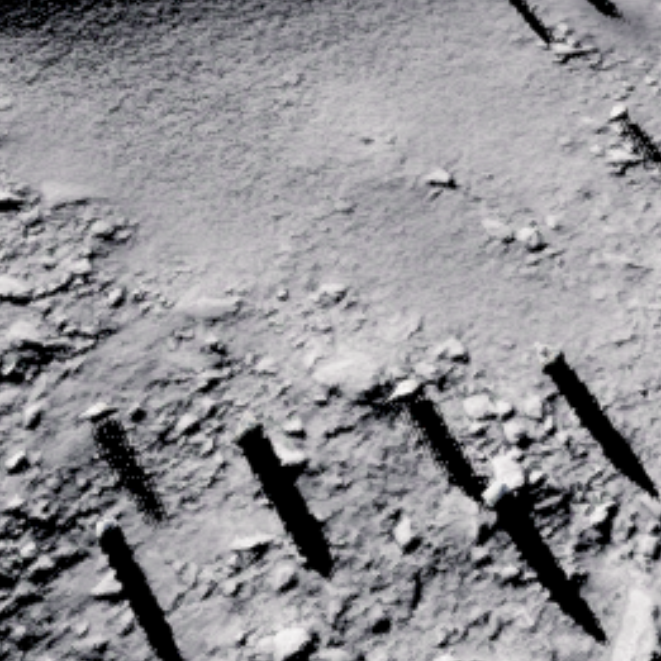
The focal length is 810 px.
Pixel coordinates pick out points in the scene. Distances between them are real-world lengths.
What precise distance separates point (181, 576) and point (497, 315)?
660 millimetres

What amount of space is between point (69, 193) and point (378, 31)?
0.83 meters

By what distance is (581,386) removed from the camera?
1.30m

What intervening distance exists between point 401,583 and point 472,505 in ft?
0.51

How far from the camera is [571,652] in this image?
1.05 metres

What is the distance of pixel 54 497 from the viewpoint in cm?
110

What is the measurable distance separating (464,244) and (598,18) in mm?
884

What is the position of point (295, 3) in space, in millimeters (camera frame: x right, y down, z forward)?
(-87, -773, 1876)

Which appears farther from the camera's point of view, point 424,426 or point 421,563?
point 424,426

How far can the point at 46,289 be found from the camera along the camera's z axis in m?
1.30

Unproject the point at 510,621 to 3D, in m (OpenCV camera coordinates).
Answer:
(0.23, 0.37, 1.07)

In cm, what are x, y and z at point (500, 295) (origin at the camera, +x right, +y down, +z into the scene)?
(28, -6, 139)

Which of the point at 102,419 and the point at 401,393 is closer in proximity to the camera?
the point at 102,419

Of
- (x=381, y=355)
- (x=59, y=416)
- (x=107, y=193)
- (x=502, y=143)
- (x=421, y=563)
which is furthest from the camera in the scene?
(x=502, y=143)

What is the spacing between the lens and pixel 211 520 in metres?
1.11

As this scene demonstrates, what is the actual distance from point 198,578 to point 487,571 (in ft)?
1.25

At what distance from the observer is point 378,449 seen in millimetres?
1194

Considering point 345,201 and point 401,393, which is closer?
point 401,393

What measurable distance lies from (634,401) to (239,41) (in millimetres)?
1112

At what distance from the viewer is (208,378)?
124cm

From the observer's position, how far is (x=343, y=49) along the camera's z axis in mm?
1780

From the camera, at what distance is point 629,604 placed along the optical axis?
1.10 meters

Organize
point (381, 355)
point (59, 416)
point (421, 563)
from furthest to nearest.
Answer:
point (381, 355) > point (59, 416) > point (421, 563)
